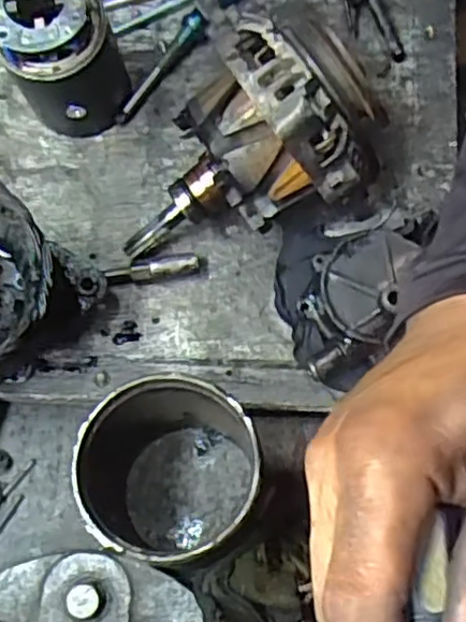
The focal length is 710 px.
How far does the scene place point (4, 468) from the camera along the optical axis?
527 mm

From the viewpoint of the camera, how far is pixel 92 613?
449 mm

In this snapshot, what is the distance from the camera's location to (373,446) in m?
0.197

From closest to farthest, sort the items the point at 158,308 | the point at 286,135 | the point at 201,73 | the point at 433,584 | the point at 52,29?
the point at 433,584
the point at 286,135
the point at 52,29
the point at 158,308
the point at 201,73

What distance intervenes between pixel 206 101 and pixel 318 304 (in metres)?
0.152

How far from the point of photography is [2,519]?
0.515m

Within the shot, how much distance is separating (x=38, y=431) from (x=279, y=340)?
19.9 cm

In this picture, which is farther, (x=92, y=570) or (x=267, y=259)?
(x=267, y=259)

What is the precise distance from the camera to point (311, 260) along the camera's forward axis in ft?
1.699

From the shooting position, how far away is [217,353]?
1.707ft

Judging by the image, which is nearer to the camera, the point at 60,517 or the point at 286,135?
the point at 286,135

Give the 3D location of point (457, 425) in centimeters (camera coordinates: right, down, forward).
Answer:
(6.6, 3.4, 20.2)

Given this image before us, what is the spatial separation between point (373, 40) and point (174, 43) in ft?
0.529

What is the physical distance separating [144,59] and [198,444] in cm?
31.4

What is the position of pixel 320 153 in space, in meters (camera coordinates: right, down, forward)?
(0.054, -0.095, 0.446)

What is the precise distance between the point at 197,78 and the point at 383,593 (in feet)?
1.620

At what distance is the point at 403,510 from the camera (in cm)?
19.1

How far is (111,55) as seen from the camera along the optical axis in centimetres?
57.6

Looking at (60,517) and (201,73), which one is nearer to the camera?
(60,517)

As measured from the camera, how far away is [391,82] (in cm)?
58.4

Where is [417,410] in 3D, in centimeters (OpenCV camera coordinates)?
(5.4, 2.9, 20.3)

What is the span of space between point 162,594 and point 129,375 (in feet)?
0.523

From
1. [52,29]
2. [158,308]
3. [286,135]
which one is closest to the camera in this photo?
[286,135]
